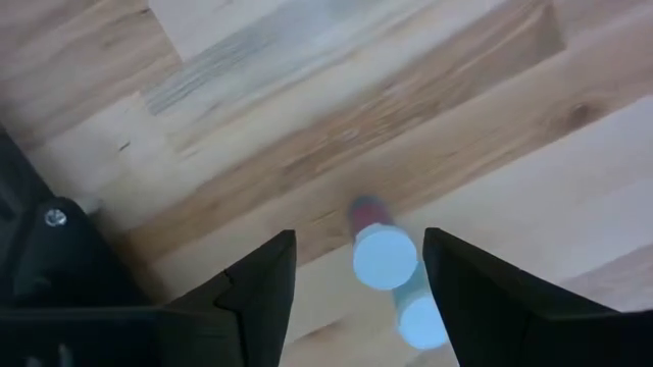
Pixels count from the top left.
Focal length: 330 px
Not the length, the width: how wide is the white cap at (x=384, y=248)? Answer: approximately 2.6 centimeters
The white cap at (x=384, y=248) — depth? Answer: approximately 13.3 centimeters
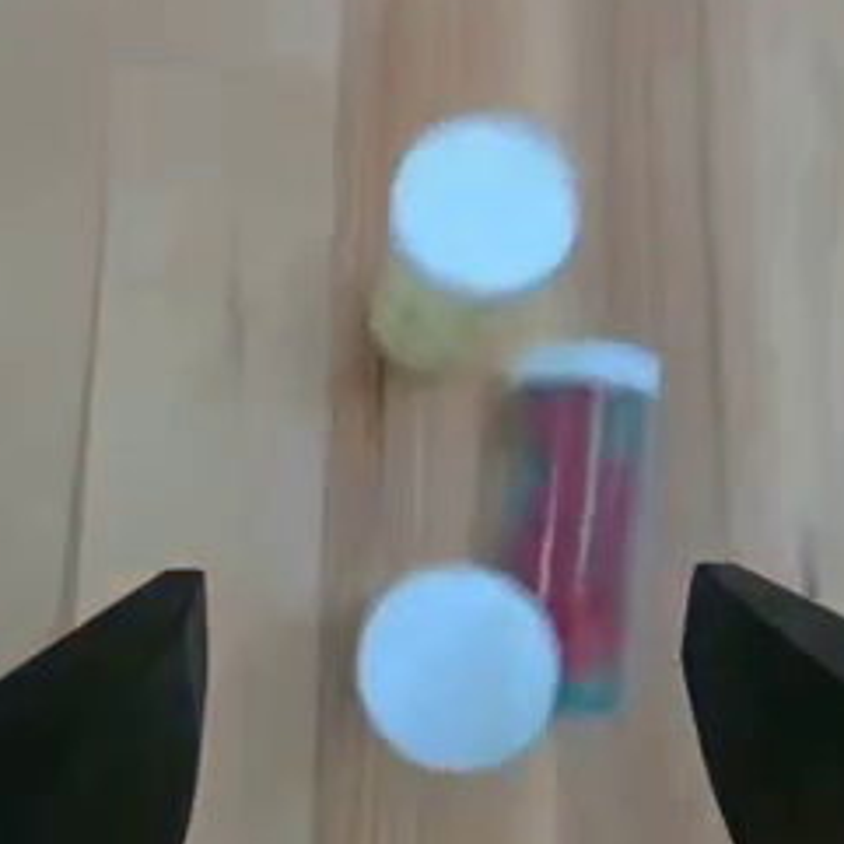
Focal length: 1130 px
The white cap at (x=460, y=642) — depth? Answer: approximately 14.6 centimeters
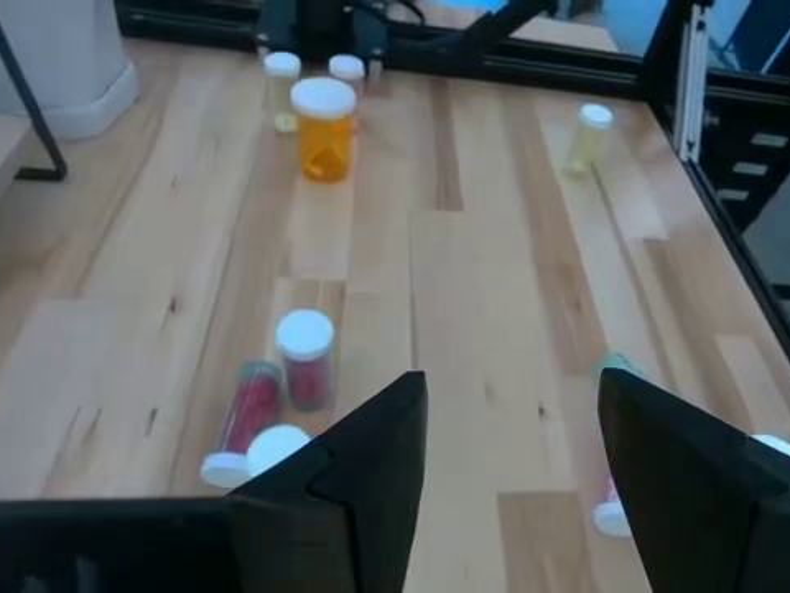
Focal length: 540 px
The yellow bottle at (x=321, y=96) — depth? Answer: approximately 38.2 centimeters
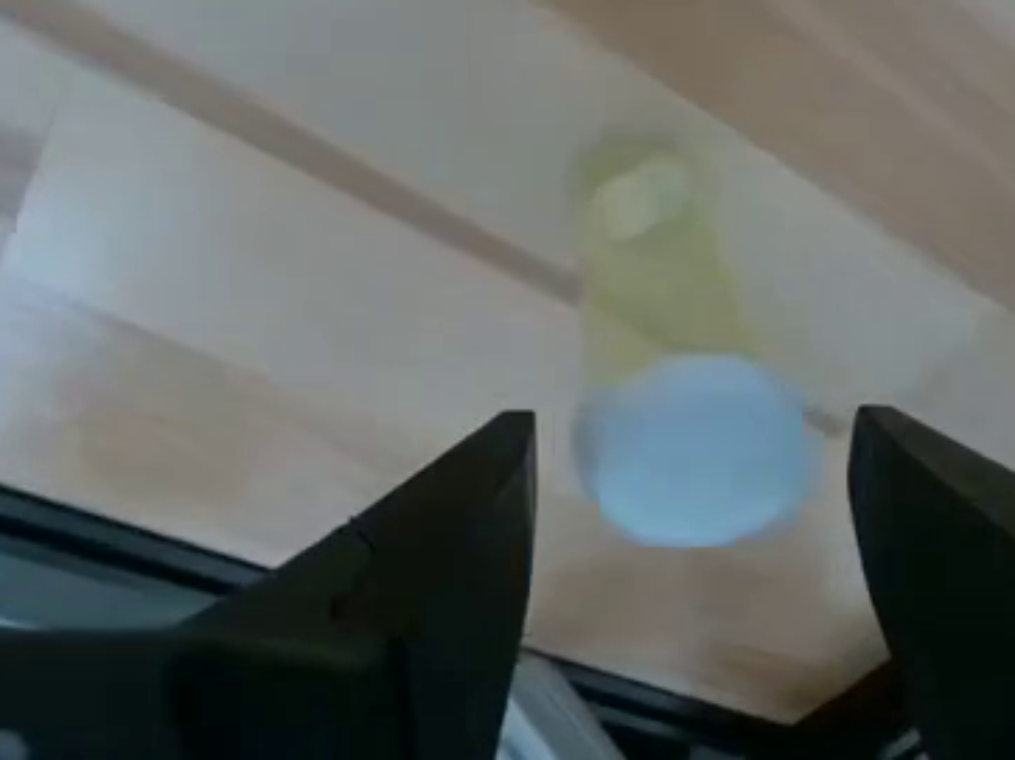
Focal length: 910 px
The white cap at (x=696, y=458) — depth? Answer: approximately 9.7 centimeters
